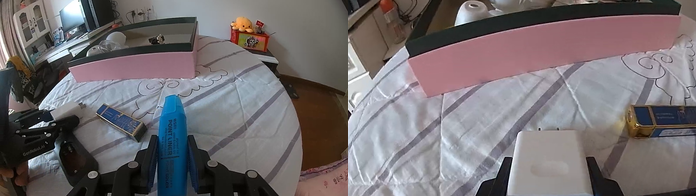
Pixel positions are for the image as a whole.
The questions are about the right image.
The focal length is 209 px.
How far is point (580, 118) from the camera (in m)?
0.15
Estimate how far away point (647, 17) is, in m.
0.17
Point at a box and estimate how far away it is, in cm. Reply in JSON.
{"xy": [546, 46], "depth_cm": 17.0}
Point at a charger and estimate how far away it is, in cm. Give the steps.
Position in the image: (547, 175)
Endpoints: (509, 176), (589, 175)
Size in pixels = sqrt((589 - 509)**2 + (176 - 175)**2) = 80 px
Physical size ~ 3.7 cm
Depth = focal length * physical size / size in pixels = 209 * 3.7 / 80 = 9.7 cm
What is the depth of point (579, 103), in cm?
15.8
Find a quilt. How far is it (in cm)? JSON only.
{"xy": [417, 130], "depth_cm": 14.2}
